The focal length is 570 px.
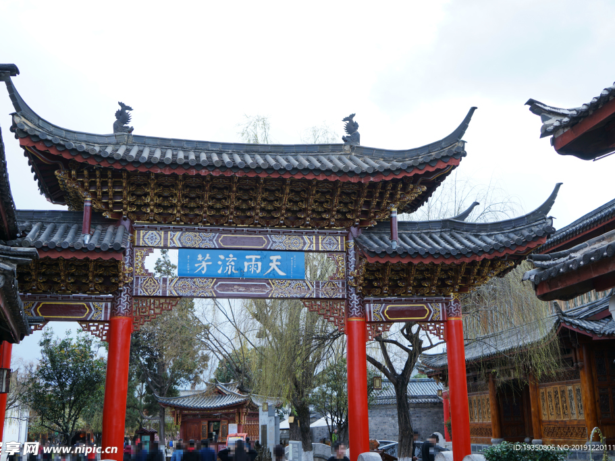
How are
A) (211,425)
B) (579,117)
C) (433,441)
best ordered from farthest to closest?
(211,425) → (433,441) → (579,117)

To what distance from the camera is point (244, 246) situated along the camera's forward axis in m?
9.30

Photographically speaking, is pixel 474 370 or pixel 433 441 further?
pixel 474 370

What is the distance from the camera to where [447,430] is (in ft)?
80.0

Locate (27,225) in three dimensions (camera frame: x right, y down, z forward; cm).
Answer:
(-436, -7, 904)

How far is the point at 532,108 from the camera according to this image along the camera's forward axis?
7283mm

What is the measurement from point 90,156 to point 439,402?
27.8m

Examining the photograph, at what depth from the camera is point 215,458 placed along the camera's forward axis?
826cm

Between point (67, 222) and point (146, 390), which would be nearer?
point (67, 222)

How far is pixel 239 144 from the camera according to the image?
10.6 m

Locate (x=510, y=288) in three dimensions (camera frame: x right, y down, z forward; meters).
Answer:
(4.44, 1.27, 12.48)

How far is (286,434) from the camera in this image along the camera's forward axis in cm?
3551

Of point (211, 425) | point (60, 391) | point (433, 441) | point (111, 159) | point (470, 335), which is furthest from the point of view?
point (211, 425)

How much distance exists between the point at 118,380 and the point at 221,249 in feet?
8.13

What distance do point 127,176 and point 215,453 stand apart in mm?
4283

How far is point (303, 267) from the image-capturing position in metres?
9.36

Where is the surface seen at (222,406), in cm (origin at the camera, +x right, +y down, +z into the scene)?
(-453, 939, 3071)

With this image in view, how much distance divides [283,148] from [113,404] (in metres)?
5.22

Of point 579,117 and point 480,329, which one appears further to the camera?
point 480,329

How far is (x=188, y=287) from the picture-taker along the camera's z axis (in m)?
9.02

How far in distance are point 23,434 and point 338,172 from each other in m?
32.9

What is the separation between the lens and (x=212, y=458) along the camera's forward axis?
7982mm

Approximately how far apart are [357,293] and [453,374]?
2.03 metres
